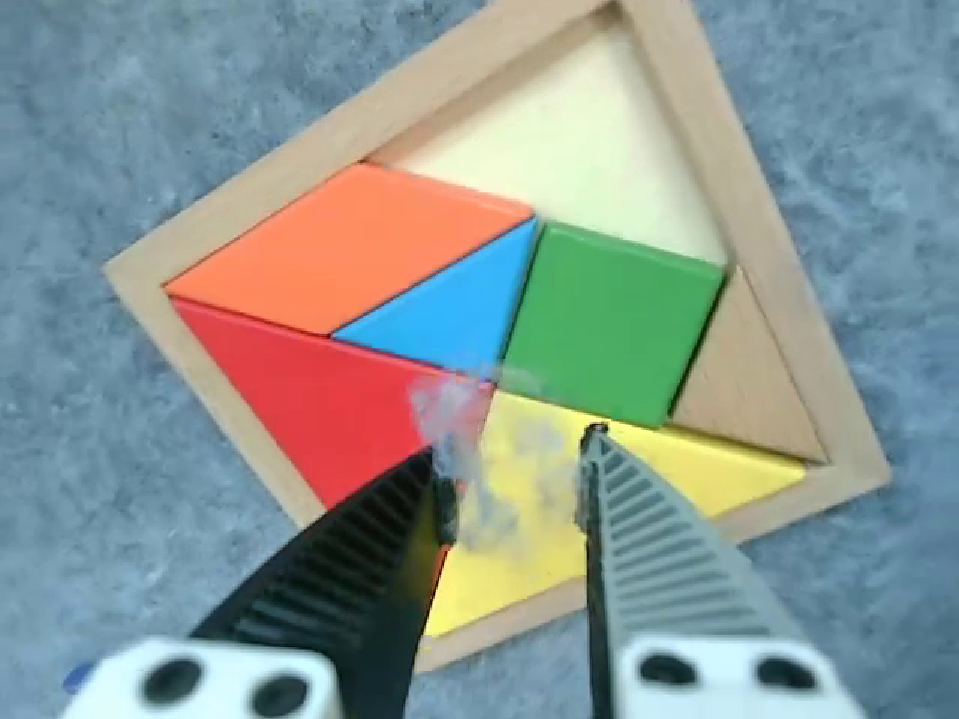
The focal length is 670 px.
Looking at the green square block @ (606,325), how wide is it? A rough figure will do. 35 millimetres or so.
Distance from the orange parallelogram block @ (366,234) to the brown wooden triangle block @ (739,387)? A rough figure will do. My estimate is 79 millimetres.
